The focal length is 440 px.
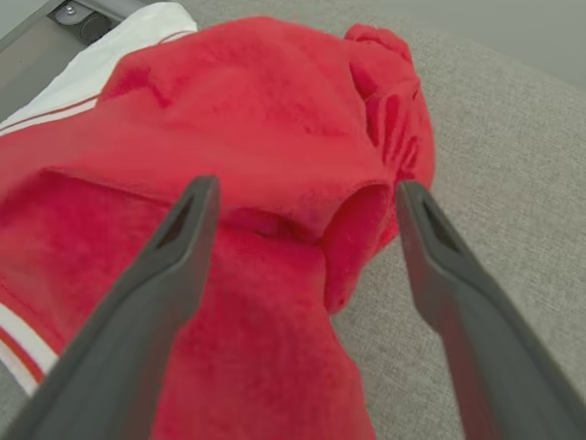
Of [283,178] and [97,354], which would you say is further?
[283,178]

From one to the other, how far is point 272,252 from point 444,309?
0.06 metres

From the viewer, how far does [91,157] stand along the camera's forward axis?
0.12 metres

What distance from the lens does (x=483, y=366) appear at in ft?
0.21

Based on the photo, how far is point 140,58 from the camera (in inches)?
6.55

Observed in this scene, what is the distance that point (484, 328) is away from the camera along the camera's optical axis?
2.72 inches

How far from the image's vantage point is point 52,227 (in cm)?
13.3

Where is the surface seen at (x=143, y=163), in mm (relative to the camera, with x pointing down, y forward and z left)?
(-16, 123, 42)

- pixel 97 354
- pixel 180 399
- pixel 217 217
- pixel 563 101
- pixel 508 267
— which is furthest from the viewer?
pixel 563 101

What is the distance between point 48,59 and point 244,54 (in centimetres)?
66.1

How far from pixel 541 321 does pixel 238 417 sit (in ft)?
0.42

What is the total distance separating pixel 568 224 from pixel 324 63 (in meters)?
0.14

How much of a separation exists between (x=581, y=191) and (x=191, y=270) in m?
0.20

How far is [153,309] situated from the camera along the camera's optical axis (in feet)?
0.25

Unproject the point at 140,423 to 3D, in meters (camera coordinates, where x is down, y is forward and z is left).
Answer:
(0.031, 0.071, 0.023)

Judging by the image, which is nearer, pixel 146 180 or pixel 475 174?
pixel 146 180

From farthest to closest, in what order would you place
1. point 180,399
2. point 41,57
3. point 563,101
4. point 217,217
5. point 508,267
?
point 41,57 > point 563,101 > point 508,267 > point 180,399 > point 217,217

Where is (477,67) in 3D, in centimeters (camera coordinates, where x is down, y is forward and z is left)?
(-8.8, 24.4, -10.7)

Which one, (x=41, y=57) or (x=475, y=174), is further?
(x=41, y=57)

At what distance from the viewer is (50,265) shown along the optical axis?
13.4cm

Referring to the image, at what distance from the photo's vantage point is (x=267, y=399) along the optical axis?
0.396 feet

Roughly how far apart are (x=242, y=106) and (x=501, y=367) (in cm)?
10.5

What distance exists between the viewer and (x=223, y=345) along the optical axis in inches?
4.91
